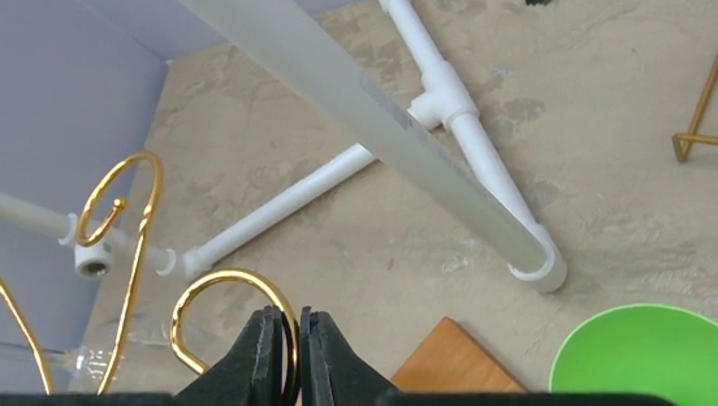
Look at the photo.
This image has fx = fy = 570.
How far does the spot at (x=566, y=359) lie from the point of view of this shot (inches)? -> 10.7 inches
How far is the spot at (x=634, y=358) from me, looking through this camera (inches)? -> 11.4 inches
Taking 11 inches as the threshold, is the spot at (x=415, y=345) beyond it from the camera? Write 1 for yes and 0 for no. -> 1
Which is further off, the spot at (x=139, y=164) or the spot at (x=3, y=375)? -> the spot at (x=139, y=164)
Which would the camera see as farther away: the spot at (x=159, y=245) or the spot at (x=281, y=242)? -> the spot at (x=159, y=245)
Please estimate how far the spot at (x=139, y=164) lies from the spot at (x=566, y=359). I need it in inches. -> 28.4 inches
